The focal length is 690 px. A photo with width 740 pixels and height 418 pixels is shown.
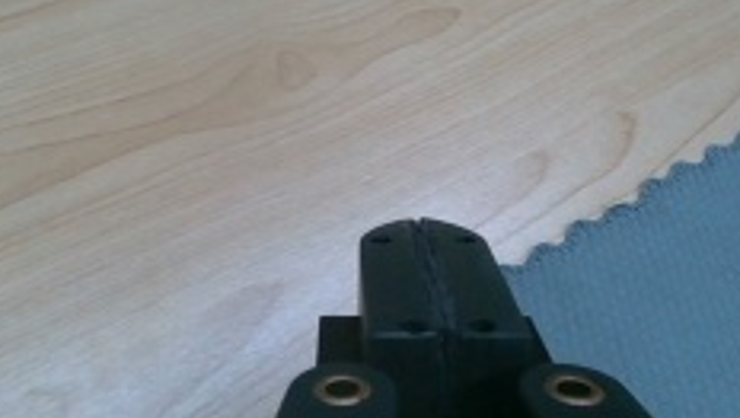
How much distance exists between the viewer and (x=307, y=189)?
175 millimetres

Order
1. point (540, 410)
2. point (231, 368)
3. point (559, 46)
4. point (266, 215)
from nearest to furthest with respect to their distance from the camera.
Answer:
point (540, 410) < point (231, 368) < point (266, 215) < point (559, 46)

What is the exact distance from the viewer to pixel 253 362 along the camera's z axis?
14.9 centimetres

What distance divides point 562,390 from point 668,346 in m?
0.103

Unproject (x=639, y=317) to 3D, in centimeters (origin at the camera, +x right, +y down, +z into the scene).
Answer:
(6.5, 2.7, 16.9)

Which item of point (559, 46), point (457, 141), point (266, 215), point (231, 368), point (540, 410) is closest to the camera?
point (540, 410)

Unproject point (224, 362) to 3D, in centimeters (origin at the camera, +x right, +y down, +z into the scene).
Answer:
(-3.2, 3.3, 14.8)

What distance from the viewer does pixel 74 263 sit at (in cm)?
15.5

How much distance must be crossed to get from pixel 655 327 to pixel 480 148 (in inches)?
2.51

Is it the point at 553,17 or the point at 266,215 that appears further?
the point at 553,17

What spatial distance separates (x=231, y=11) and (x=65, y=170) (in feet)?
0.232

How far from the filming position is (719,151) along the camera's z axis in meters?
0.202

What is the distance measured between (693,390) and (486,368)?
0.101 m

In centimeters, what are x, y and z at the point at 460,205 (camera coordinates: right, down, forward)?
(2.3, -0.1, 18.0)

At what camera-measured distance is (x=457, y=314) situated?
0.088 metres

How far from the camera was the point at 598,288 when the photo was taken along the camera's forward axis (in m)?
0.172

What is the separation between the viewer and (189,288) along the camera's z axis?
6.15 inches

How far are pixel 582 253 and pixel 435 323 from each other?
101mm

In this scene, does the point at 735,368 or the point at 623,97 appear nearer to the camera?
the point at 735,368

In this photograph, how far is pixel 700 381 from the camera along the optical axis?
0.162 metres

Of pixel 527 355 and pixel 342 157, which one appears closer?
pixel 527 355

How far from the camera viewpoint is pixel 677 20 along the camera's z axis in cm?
23.2

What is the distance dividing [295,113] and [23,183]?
0.071m
